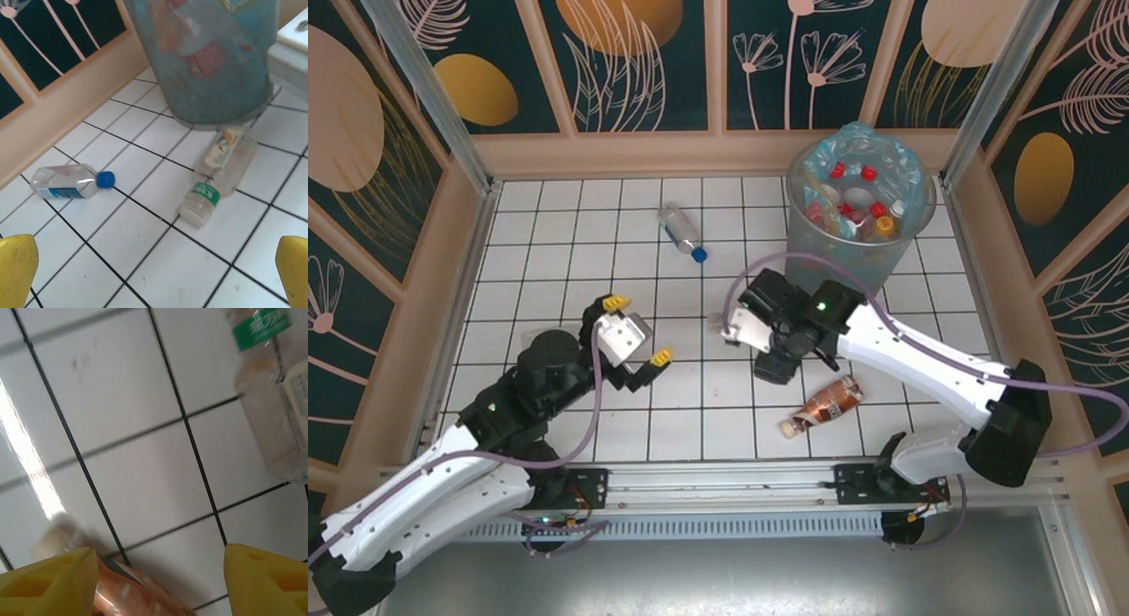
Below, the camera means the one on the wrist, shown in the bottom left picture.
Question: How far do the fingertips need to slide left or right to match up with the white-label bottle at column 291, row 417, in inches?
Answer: 3.8 in to the right, roughly.

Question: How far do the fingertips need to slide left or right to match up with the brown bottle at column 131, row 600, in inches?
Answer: 0.8 in to the left, roughly.

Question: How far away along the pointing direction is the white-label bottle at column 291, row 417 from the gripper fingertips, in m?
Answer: Close to 0.111 m.

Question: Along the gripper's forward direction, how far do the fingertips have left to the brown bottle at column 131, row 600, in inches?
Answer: Around 2.7 in to go.

